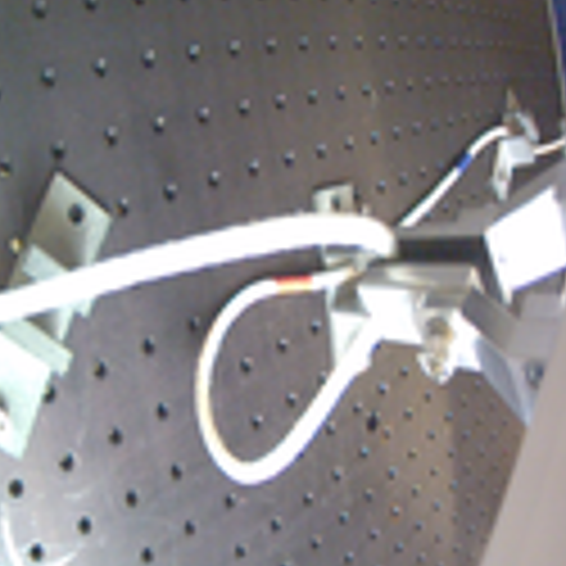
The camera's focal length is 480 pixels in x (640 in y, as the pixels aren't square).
Operator: Tell me how far into the scene pixel (228, 43) sits, measured from the camera. (Unit: cm)
Robot: ~24 centimetres.
Operator: Which lies at the greater depth: pixel (332, 455) or pixel (65, 378)?
Robot: Pixel (332, 455).
Operator: dist pixel (237, 323) to pixel (160, 405)? (Unit: cm)
Robot: ~5 centimetres.
Operator: I'd like to know the distance between pixel (228, 43) and pixel (332, 455). (Unit: cm)
Robot: ~19 centimetres.
Operator: Let me know the depth of pixel (305, 97). (Unit: cm)
Robot: ~28 centimetres.
Operator: Can you tell me which is farther away, pixel (237, 323) or pixel (364, 387)?
Robot: Pixel (364, 387).
